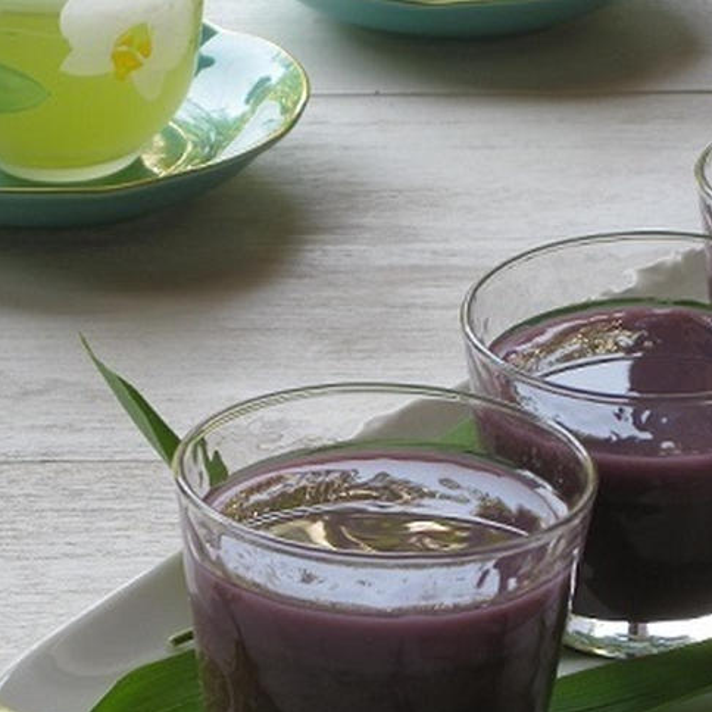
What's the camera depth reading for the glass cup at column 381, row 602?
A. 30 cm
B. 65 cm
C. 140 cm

B.

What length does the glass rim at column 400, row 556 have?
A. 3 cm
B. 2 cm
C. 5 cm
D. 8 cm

D.

